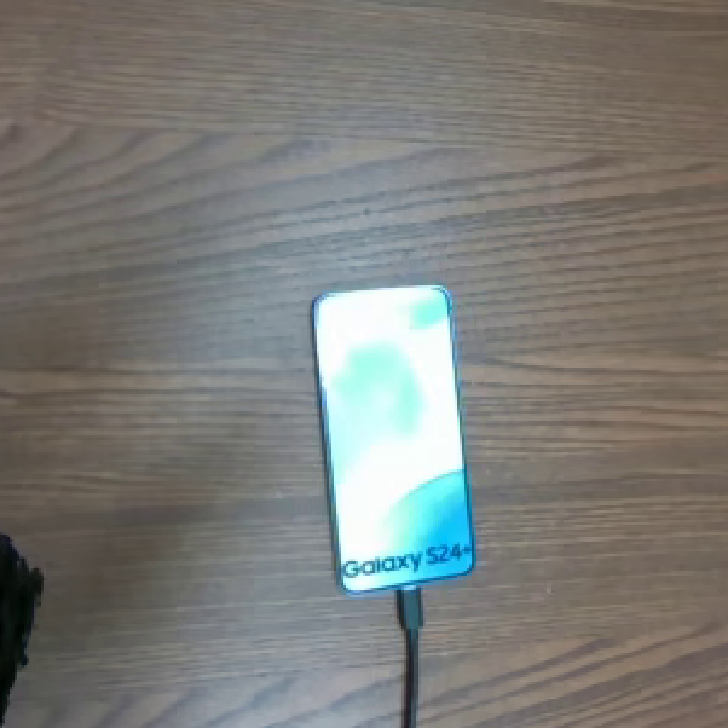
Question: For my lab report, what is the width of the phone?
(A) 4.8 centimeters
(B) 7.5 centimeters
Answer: B

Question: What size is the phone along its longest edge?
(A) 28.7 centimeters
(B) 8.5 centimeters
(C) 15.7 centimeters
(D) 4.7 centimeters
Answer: C

